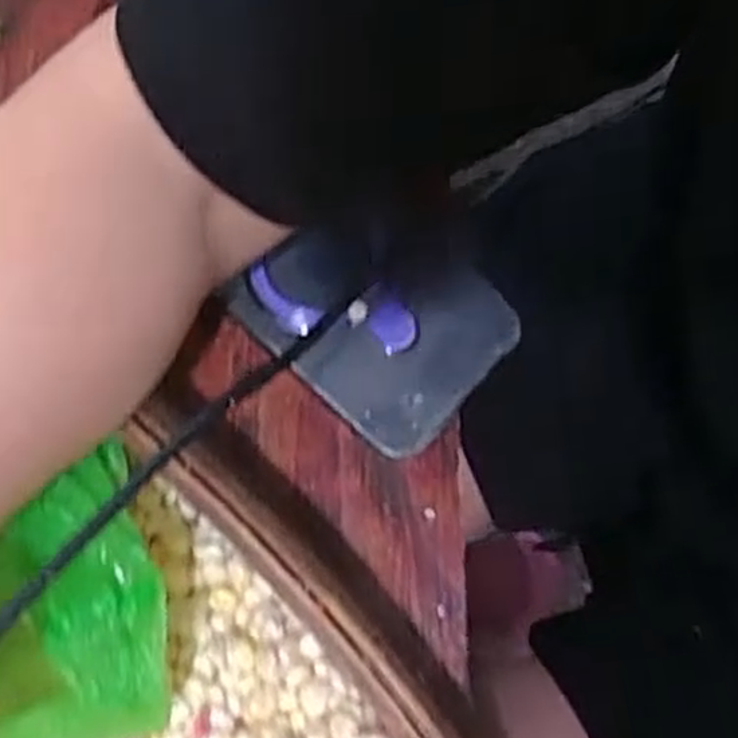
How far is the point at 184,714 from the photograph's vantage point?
33.5 cm

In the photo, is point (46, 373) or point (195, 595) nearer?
point (46, 373)

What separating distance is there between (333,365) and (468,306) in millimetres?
59

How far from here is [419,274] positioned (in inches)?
14.82

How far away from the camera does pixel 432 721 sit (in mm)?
306

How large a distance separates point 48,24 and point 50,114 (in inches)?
7.12

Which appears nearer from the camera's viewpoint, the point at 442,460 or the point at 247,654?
the point at 247,654

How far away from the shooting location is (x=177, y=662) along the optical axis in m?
0.342

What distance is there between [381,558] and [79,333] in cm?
16.6

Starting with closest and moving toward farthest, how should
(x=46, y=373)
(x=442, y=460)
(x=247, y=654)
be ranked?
1. (x=46, y=373)
2. (x=247, y=654)
3. (x=442, y=460)

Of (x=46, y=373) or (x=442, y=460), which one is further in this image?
(x=442, y=460)

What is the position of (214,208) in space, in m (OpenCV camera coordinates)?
(-0.047, -0.048, 0.281)

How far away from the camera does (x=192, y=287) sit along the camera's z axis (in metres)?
0.284

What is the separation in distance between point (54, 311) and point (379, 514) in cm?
16.9

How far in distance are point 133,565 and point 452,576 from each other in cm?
13.4

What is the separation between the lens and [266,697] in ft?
1.122

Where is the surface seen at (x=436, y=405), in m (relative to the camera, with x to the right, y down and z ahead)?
(0.026, 0.014, 0.376)

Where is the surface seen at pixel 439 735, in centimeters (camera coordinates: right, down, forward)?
(2.1, 11.1, 30.5)

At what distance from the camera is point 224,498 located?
0.305 metres

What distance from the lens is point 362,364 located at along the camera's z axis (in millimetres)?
377

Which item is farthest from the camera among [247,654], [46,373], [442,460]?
[442,460]

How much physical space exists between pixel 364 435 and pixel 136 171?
15.2cm

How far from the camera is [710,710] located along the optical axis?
41.8cm
